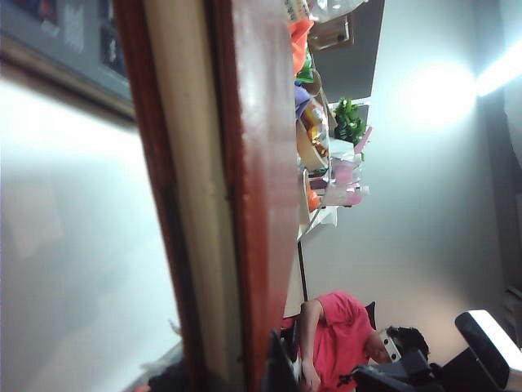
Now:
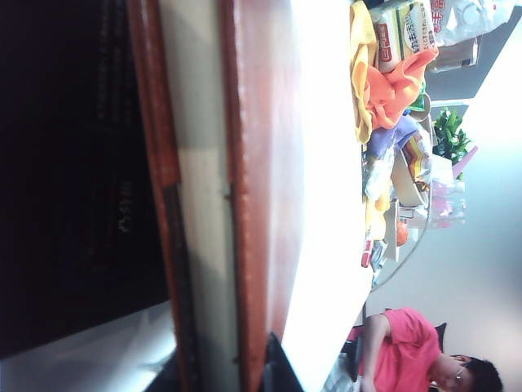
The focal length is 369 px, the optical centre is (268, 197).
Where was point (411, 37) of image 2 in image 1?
[289, 11]
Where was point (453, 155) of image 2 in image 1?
[354, 139]
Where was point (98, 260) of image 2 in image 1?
out of view
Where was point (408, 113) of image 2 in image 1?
[300, 85]
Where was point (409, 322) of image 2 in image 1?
[340, 304]
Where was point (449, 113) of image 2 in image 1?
[345, 102]
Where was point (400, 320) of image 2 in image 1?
[332, 303]
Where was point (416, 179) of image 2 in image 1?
[314, 141]
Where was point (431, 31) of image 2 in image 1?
[305, 5]
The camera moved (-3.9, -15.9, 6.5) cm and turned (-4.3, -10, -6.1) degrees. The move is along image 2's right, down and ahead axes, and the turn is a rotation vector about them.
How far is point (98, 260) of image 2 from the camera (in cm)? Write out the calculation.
Match in image 1: out of view, so can't triangulate
Estimated depth ≈ 13.0 cm
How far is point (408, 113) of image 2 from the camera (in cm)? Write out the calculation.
Match in image 1: (300, 85)
Lens distortion: small
With the camera's turn undone = (300, 85) rotated by (4.3, 10, 6.1) degrees = (382, 57)
Parallax in y = 57 − 113 = -56 px
Pixels from centre = 57 − 197 = -140 px
Depth = (focal length × move down − pixels from centre × move ahead) ÷ parallax = (369 × (-15.9) − (-140) × 6.5) ÷ (-56) = (-5867.1 − (-910)) ÷ (-56) = -4957.1 ÷ (-56) = 88.5 cm
